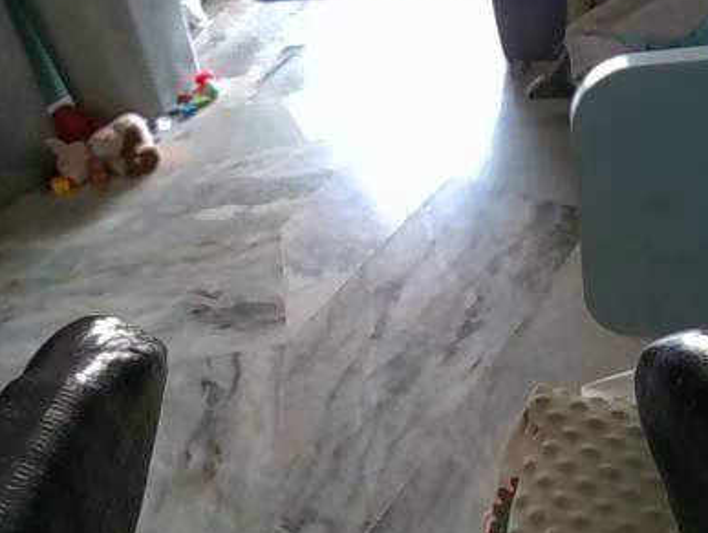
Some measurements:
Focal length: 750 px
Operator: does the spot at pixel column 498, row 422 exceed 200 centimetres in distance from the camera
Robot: No.
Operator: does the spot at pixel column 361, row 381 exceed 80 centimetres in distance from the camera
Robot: Yes.
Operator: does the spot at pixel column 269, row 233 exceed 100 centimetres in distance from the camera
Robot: Yes.
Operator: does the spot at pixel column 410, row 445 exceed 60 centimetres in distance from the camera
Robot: Yes.
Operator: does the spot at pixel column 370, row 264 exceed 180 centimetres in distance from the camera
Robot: No.
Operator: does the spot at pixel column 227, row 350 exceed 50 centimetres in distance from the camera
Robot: Yes.
